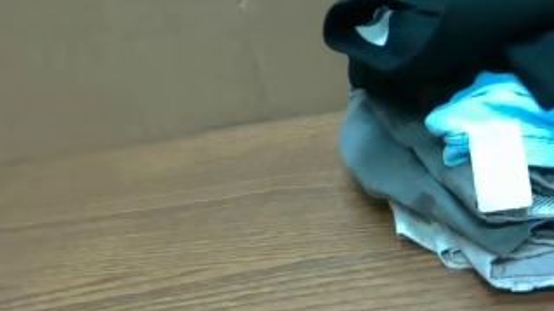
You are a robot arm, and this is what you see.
Tell me the distance between the camera and the spot at pixel (73, 148). Measure in centimeters. Just the number. 69
Can you tell me which is farther away, the spot at pixel (226, 224) or the spot at pixel (487, 259)? spot at pixel (226, 224)
distance the spot at pixel (487, 259) and the spot at pixel (226, 224)
Measure in centimeters. Just the number. 21
what is distance between the spot at pixel (334, 204) and the spot at pixel (327, 209)
Measure in centimeters. Just the number. 1
Please tell me the depth of the spot at pixel (61, 278) as seen from the camera. Measure in centimeters. Just the number. 45
